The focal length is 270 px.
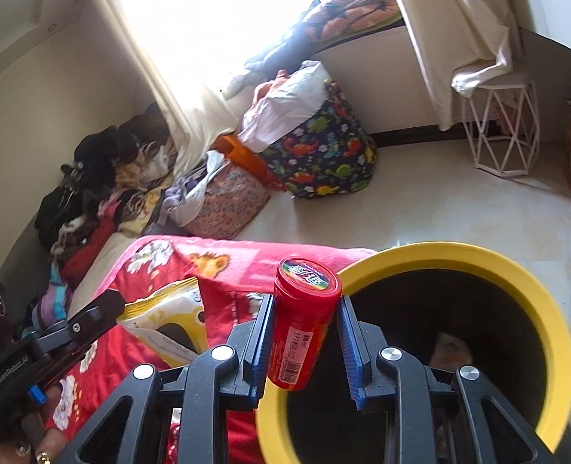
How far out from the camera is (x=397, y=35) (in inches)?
33.47

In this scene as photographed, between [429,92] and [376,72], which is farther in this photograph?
[376,72]

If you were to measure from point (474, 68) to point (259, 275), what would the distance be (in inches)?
40.50

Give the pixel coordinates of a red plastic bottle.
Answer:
(302,326)

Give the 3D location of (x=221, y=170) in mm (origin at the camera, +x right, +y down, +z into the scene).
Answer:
(-374, -352, 1469)

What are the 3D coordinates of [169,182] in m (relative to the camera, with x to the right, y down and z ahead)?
(-0.793, -0.339, 1.650)

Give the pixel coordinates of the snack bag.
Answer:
[171,317]

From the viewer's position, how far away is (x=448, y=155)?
1047 mm

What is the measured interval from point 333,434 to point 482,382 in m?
0.229

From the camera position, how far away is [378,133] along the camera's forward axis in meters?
1.321

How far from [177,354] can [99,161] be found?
184.4cm

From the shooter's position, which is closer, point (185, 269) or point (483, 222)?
point (185, 269)

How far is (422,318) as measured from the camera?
0.275 m

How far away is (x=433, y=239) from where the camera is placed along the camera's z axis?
0.822 meters

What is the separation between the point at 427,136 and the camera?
3.847ft

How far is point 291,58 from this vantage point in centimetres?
112.8

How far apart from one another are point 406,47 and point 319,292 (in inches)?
49.48

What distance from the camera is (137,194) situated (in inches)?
62.39
